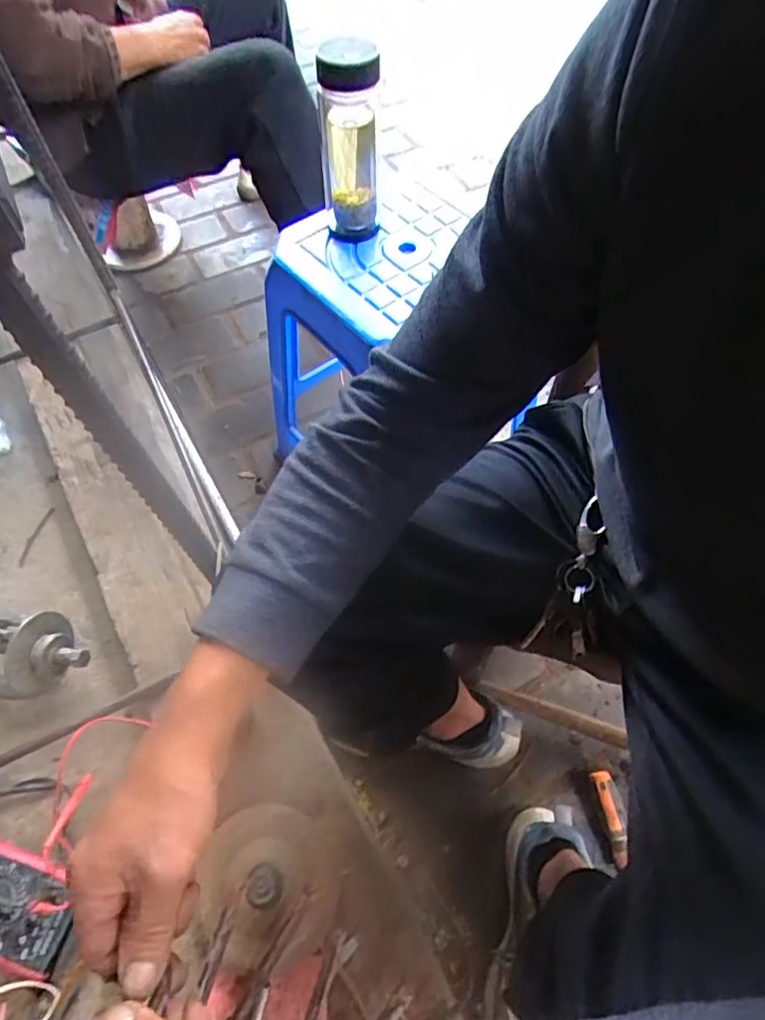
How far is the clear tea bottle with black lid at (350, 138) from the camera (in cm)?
59.7
